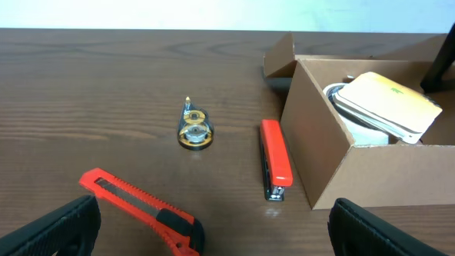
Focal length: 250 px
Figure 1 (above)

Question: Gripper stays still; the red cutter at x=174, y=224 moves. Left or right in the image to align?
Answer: right

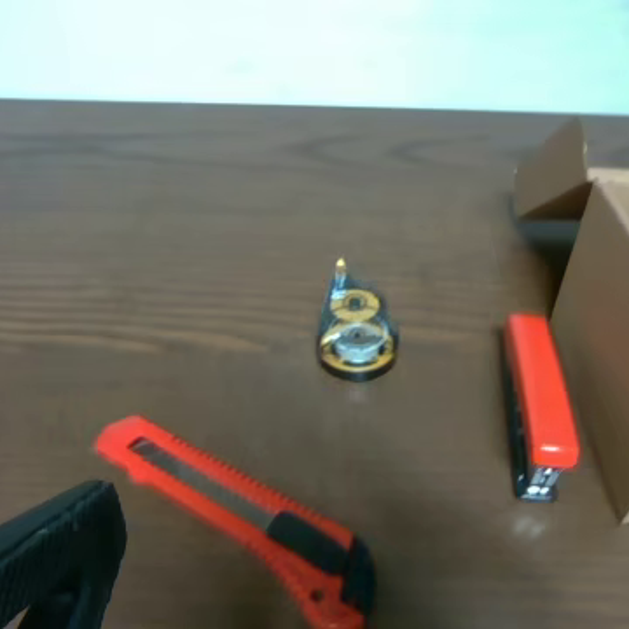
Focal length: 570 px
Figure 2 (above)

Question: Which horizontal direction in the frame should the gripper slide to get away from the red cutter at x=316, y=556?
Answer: right

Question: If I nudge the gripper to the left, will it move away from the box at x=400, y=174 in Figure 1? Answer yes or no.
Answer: yes

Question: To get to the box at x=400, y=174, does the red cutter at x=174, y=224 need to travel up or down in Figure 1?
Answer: up

